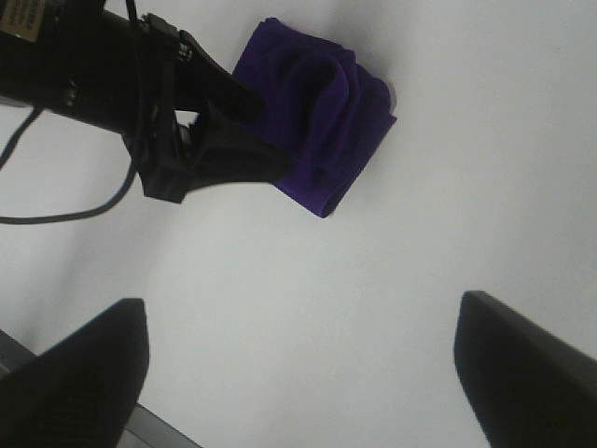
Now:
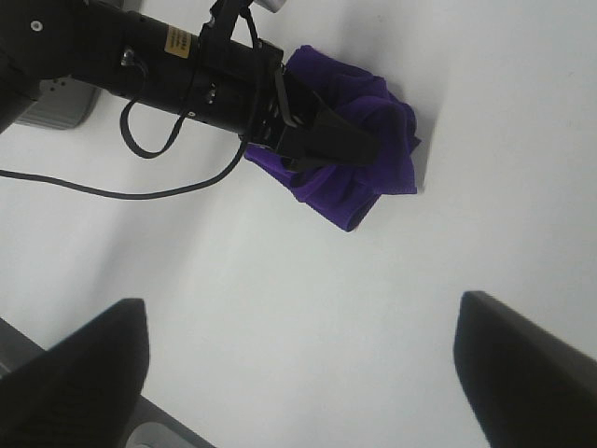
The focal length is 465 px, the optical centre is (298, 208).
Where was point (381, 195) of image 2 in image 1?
[358, 176]
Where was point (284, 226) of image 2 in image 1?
[257, 214]
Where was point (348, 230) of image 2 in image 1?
[323, 216]
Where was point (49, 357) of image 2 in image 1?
on the gripper
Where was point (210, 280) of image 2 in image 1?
[182, 273]
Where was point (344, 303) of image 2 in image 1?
[322, 293]
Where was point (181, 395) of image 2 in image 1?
[158, 392]
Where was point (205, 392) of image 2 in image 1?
[183, 389]
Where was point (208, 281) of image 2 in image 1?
[180, 274]
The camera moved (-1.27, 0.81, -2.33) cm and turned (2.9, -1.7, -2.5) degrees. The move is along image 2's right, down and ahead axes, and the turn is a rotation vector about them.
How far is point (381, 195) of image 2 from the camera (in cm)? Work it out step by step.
Match in image 1: (358, 176)
Lens distortion: small
Corrected for the turn = (358, 176) rotated by (-2.9, 1.7, 2.5) degrees = (373, 202)
Parallax in x = 373 - 381 = -8 px, too small to triangulate
Depth ≈ 40.9 cm
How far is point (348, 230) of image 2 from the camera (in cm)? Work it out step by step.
Match in image 1: (323, 216)
Lens distortion: small
Corrected for the turn = (323, 216) rotated by (-2.9, 1.7, 2.5) degrees = (336, 241)
Parallax in x = 336 - 348 = -12 px
Pixels from centre = 336 - 298 = 38 px
Depth = (focal length × move right - pixels from centre × move ahead) / parallax = (465 × (-1.27) - 38 × (-2.33)) / (-12) = (-590.55 - (-88.54)) / (-12) = -502.01 / (-12) = 41.8 cm
